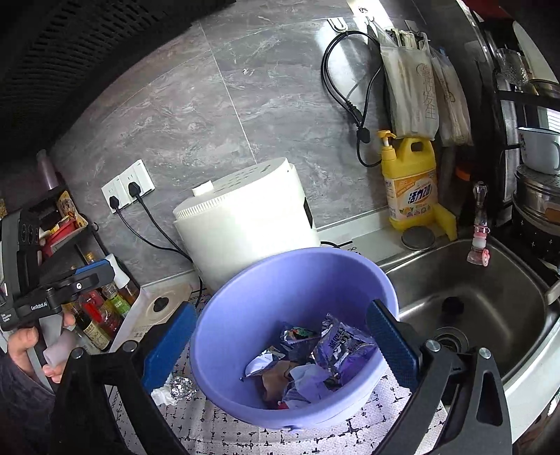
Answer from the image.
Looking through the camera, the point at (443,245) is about 378 millimeters away.
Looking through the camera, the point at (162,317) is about 466 millimeters away.
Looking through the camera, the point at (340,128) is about 425 millimeters away.
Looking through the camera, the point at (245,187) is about 252 millimeters away.
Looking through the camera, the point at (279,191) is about 269 millimeters away.
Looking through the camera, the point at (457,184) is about 412 millimeters away.
